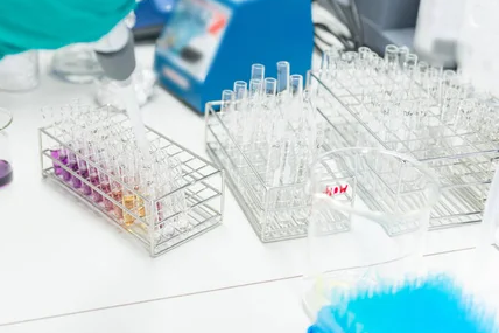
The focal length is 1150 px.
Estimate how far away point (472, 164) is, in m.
1.032
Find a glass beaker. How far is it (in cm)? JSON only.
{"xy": [365, 221], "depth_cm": 95.7}
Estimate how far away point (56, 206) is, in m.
1.043
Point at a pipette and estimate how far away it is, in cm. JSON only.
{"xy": [120, 35], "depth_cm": 96.3}
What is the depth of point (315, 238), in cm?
95.3
